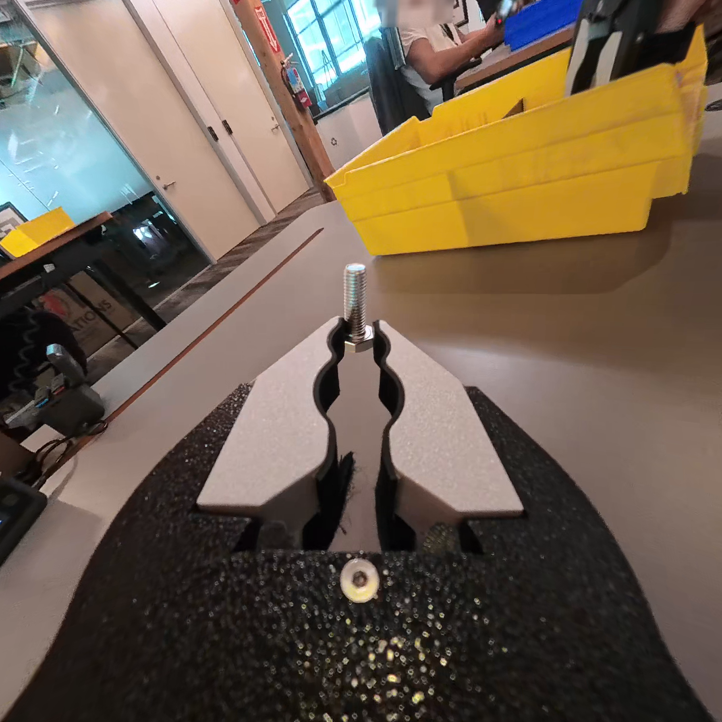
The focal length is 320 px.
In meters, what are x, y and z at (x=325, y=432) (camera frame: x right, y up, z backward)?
(-0.009, -0.017, -0.080)

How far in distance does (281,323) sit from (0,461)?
0.372 m

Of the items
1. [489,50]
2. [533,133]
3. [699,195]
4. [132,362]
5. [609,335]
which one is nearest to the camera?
[609,335]

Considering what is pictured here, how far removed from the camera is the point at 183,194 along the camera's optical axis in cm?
359.4

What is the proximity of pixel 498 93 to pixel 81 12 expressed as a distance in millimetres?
4568

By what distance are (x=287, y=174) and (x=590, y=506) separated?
5428mm

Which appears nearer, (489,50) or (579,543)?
(579,543)

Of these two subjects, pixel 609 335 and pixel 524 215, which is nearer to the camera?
pixel 609 335

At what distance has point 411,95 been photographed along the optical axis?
161.1 cm

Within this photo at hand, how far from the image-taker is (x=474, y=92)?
1.278 ft

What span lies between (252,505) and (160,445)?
0.295m

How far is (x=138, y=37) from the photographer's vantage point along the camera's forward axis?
3.133 meters

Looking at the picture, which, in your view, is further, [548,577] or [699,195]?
[699,195]

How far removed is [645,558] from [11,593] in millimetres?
394

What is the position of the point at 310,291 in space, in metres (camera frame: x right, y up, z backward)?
(-0.067, 0.091, -0.421)

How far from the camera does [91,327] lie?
3147 mm

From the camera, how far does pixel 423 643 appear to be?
0.146ft

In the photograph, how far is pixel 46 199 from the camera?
2770 mm

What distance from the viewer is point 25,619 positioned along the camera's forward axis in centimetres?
21.6

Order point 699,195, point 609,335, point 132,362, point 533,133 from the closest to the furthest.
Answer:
point 609,335 → point 533,133 → point 699,195 → point 132,362

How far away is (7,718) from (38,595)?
28.5 centimetres

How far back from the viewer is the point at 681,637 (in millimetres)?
105

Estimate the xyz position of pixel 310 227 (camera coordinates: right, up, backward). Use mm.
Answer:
(-106, 278, -663)
